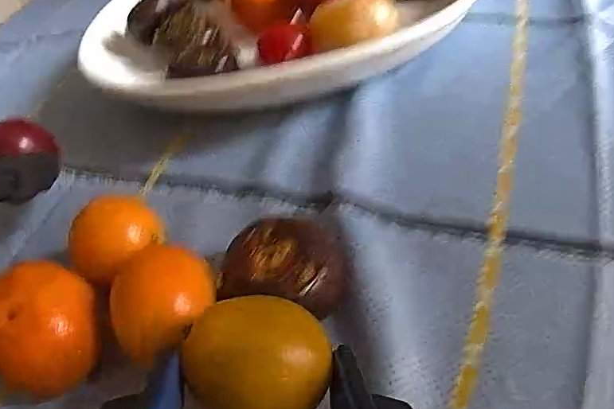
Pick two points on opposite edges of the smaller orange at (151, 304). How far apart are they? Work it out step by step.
Physical span ≈ 3.6 cm
Endpoints: (119, 342), (195, 254)
Apparent span = √((195 − 119)² + (342 − 254)²) = 116 px
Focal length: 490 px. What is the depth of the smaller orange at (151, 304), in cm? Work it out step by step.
Depth = focal length × physical span ÷ apparent span = 490 × 3.6 ÷ 116 = 15.2 cm
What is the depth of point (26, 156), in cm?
19.1
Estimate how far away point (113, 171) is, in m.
0.244
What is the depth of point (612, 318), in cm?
12.1
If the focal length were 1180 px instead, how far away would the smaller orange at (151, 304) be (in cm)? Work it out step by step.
Depth = focal length × physical span ÷ apparent span = 1180 × 3.6 ÷ 116 = 36.6 cm
